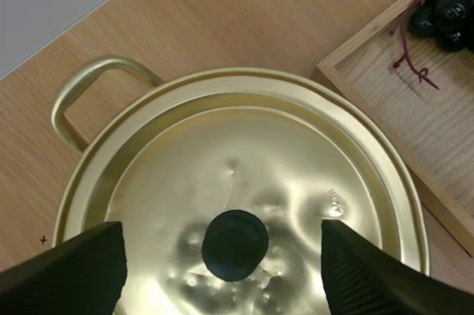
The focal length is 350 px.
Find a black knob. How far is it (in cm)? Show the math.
Location: (234, 245)
Opposite edges: (207, 227), (259, 262)
Span in pixels = sqrt((259 - 207)^2 + (262 - 227)^2) = 63 px
Actual span: about 2.4 cm
Distance = focal length * actual span / span in pixels = 350 * 2.4 / 63 = 13.3 cm
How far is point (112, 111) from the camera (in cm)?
24.5
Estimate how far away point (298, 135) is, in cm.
16.9
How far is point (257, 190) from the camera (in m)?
0.160
